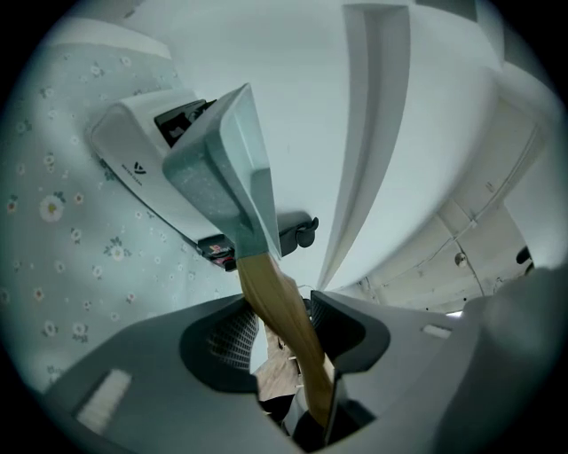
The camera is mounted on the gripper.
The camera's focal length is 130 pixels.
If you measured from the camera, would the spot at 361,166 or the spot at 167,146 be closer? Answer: spot at 167,146
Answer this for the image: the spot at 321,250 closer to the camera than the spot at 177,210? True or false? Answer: False.
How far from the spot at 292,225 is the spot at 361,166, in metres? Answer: 0.591
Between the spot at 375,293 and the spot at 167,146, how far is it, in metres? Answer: 4.849
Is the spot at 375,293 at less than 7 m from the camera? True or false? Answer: True.
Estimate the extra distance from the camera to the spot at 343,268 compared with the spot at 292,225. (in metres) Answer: 0.809
